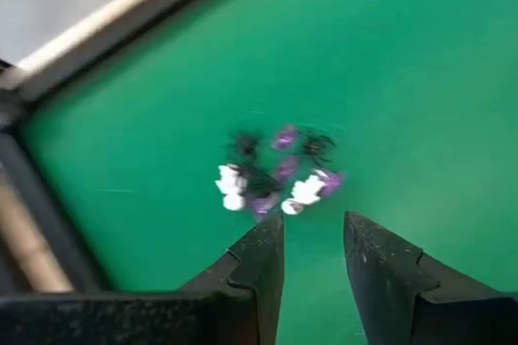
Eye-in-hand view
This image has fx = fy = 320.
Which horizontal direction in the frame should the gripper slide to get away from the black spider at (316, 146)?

left

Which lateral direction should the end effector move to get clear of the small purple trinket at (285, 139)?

right

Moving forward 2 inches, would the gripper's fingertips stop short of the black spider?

Yes.

